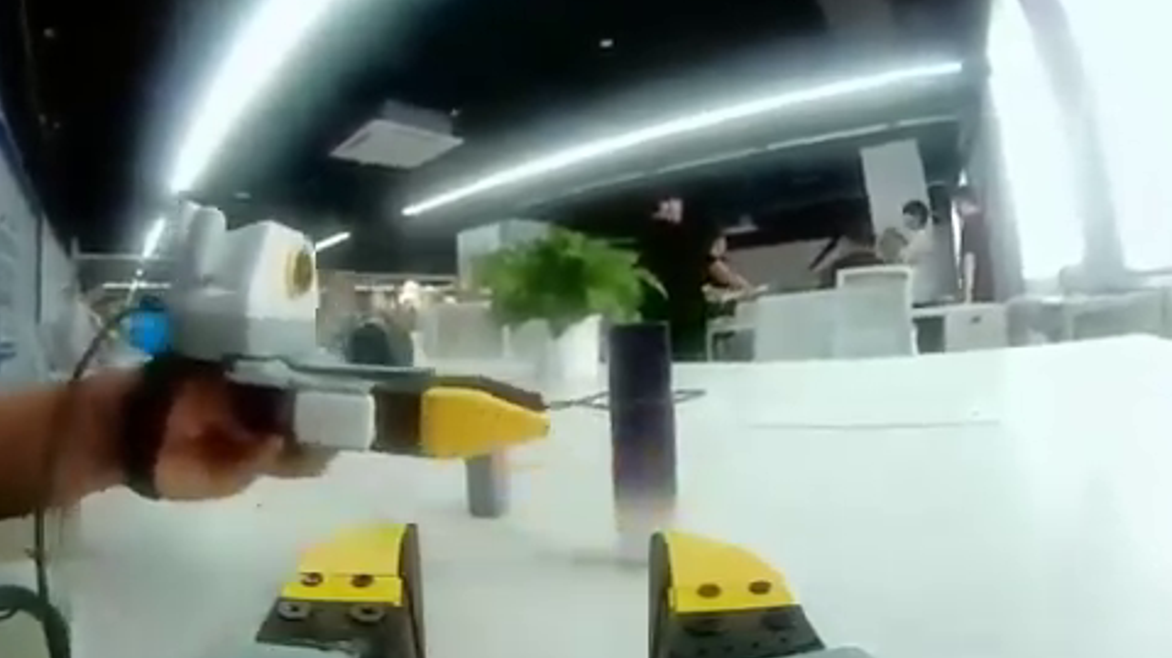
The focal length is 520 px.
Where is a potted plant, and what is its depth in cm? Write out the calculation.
Position in the image: (556, 282)
Edges: (510, 339), (626, 249)
Apparent span = √((626 - 510)² + (339 - 249)²) = 147 px
Physical span ≈ 29.8 cm
Depth = focal length · physical span / apparent span = 520 · 29.8 / 147 = 105.4 cm
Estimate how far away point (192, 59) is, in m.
2.493
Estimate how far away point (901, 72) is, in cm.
319.9
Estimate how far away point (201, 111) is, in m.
3.069
